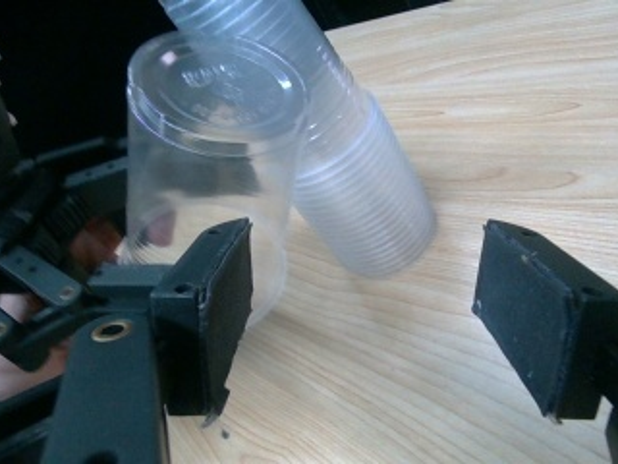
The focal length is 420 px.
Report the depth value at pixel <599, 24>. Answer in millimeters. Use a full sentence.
The distance between the camera and pixel <599, 24> comes out to 305 millimetres.
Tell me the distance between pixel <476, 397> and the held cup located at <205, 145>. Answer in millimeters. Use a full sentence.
The held cup located at <205, 145> lies at a distance from pixel <476, 397> of about 160 millimetres.
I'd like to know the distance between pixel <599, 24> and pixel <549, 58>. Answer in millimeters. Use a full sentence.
The vector from pixel <599, 24> to pixel <549, 58> has a length of 44 millimetres.
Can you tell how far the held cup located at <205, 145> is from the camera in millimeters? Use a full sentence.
Relative to the camera, the held cup located at <205, 145> sits at a depth of 112 millimetres.
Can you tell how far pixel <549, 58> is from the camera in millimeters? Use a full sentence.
Judging by eye, pixel <549, 58> is 310 millimetres from the camera.
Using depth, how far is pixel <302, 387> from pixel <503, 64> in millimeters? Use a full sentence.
Measured point to point, pixel <302, 387> and pixel <503, 64> are 293 millimetres apart.
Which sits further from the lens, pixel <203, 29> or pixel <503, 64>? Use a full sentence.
Of pixel <503, 64> and pixel <203, 29>, the more remote from the camera is pixel <503, 64>.
